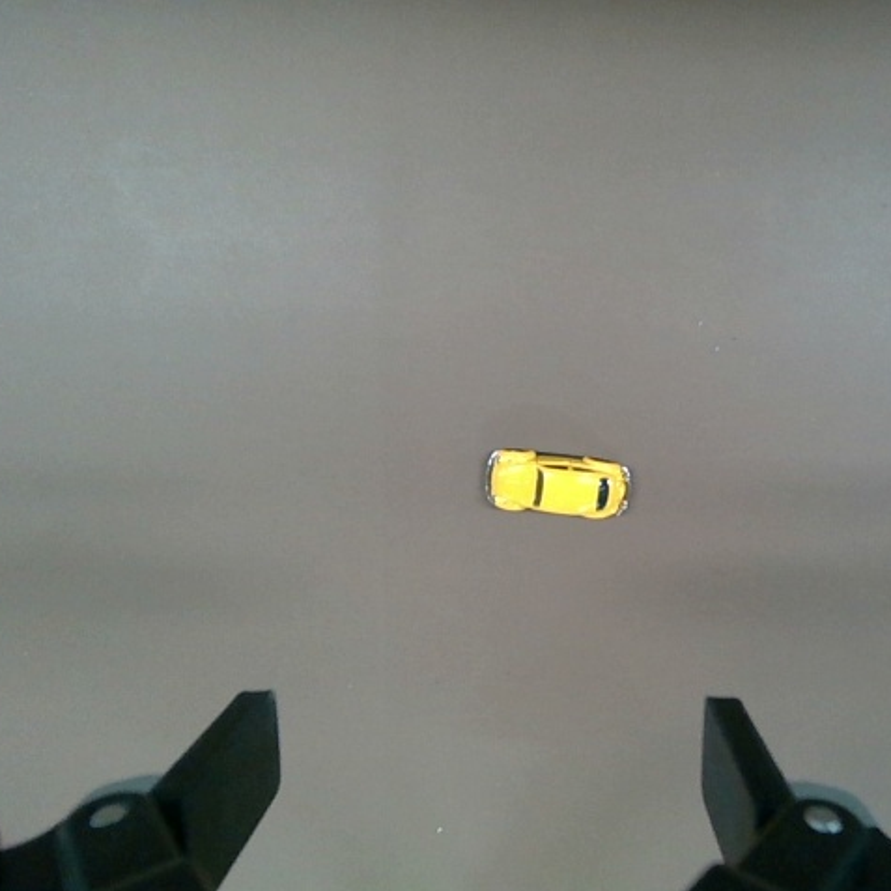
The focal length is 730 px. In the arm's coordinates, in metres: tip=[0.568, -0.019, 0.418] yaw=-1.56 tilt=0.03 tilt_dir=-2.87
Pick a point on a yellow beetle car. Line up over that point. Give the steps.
Yellow beetle car: pixel (525, 479)
Spot straight below the gripper: (521, 445)
Offset right in the image: about 0.004 m
Offset up in the image: about -0.021 m
Image right, in the arm's axes = (cos(yaw), sin(yaw)) = (cos(-1.56), sin(-1.56)) = (0.011, -1.000)
Image up, in the arm's axes = (-sin(yaw), cos(yaw)) = (1.000, 0.011)
Move = offset right * image right + offset up * image up = 0.004 * (0.011, -1.000) + (-0.021) * (1.000, 0.011) = (-0.021, -0.004) m
Target = tip + move = (0.568, -0.019) + (-0.021, -0.004) = (0.547, -0.023) m
Length of the move = sqrt((-0.021)^2 + (-0.004)^2) = 0.021 m
Already lined up (within 0.02 m)? 0.021 >= 0.02, so no
